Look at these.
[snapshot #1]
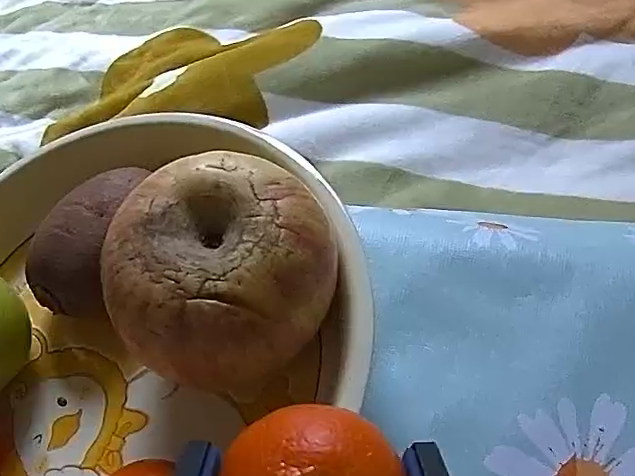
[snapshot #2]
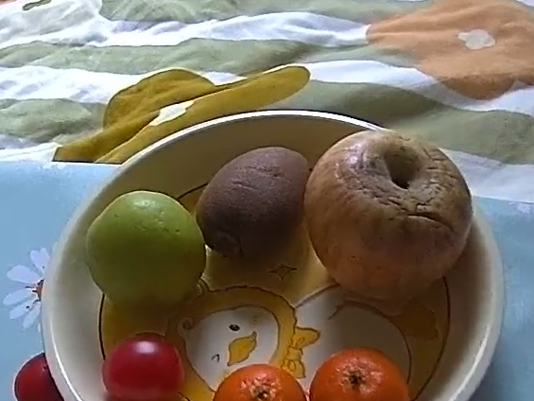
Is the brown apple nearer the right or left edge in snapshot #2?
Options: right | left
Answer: right
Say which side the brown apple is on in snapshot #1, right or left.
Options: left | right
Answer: left
